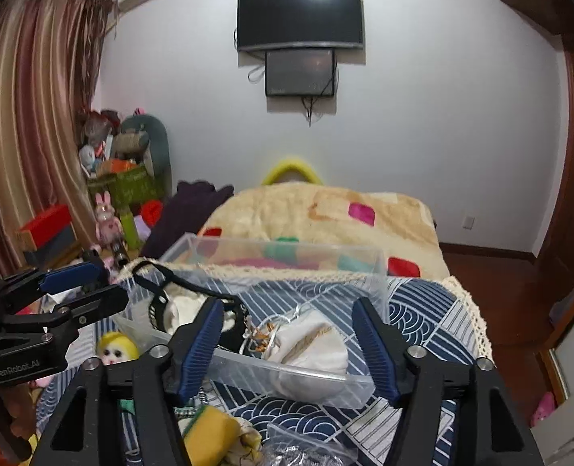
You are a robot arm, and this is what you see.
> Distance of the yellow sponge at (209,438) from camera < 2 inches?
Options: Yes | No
No
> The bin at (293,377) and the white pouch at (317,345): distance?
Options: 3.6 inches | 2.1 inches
2.1 inches
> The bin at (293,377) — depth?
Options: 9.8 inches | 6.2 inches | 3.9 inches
6.2 inches
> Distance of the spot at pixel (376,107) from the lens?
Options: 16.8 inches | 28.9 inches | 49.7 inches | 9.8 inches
49.7 inches
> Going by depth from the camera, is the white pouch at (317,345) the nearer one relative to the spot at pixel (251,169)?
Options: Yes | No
Yes
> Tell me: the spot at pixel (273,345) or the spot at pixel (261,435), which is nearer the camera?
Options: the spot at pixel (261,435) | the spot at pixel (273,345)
the spot at pixel (261,435)
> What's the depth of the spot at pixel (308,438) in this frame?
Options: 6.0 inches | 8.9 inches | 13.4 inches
6.0 inches
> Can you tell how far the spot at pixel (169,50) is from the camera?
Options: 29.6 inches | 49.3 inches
49.3 inches
